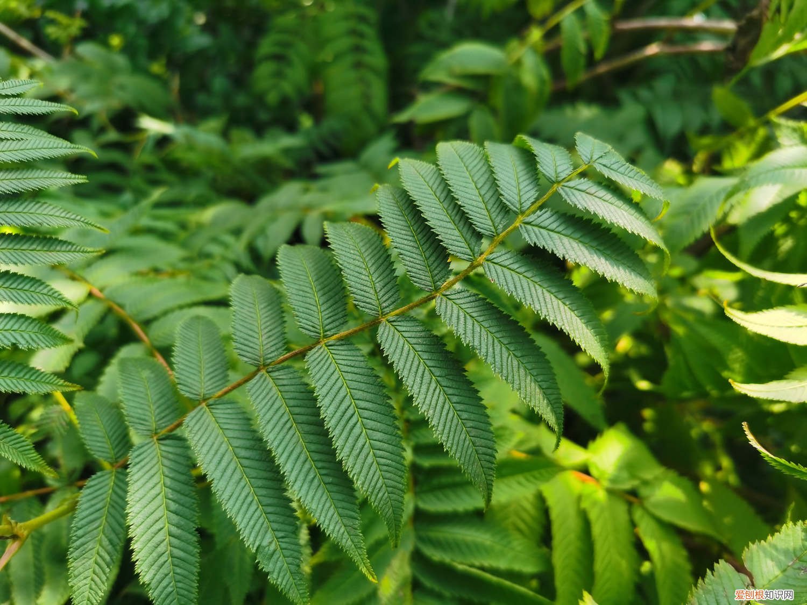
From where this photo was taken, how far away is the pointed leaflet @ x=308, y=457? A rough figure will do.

From where the picture was taken, the pointed leaflet @ x=308, y=457 is about 206 millimeters away.

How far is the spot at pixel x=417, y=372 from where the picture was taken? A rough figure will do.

The distance between the lens and the spot at pixel x=417, y=372 is 207 millimeters.

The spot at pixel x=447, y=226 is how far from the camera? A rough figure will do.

Along the camera's viewing axis, the spot at pixel x=447, y=226 is 220 millimeters out.

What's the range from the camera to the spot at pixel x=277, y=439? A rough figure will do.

The spot at pixel x=277, y=439 sits 207 millimeters from the camera.

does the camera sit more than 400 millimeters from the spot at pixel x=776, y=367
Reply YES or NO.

NO.

